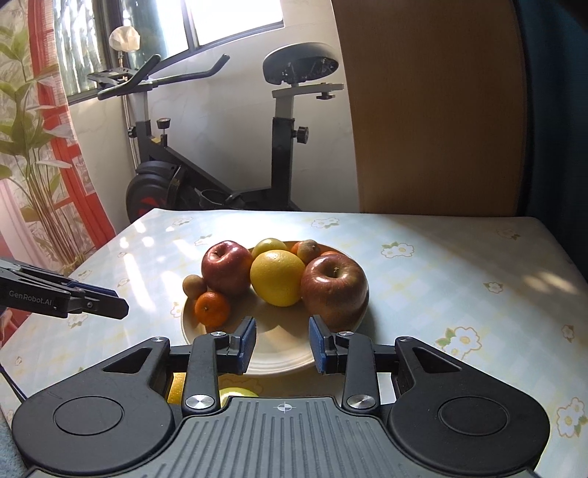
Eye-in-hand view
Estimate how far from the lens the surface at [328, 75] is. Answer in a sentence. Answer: The estimated depth of the surface at [328, 75] from the camera is 71.0 cm.
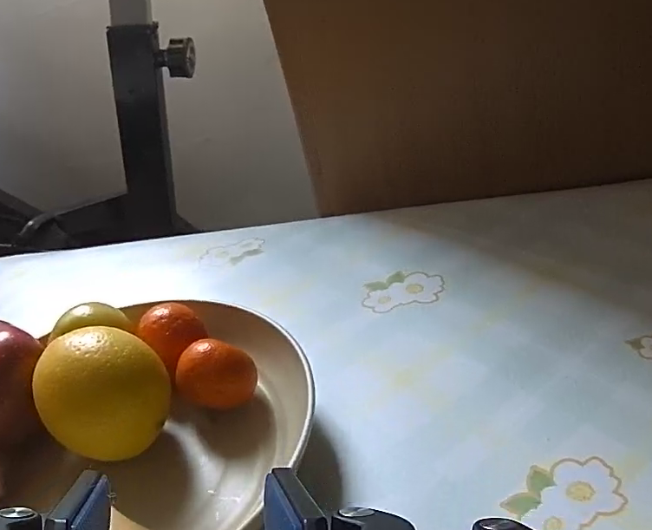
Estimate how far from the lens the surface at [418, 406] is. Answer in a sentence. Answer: The estimated depth of the surface at [418, 406] from the camera is 27.4 cm.
